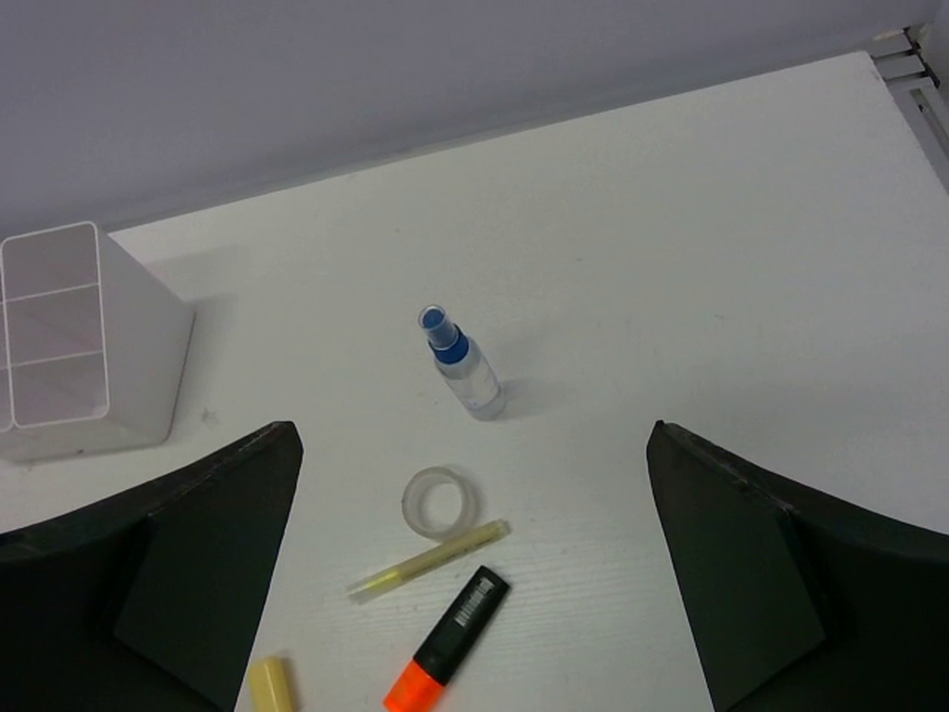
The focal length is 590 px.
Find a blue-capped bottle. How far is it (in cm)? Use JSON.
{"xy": [463, 367], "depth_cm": 37.4}
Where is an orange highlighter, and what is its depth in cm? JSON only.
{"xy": [433, 666], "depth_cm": 36.3}
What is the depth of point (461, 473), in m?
0.43
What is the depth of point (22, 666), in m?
0.06
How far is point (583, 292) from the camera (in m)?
0.47
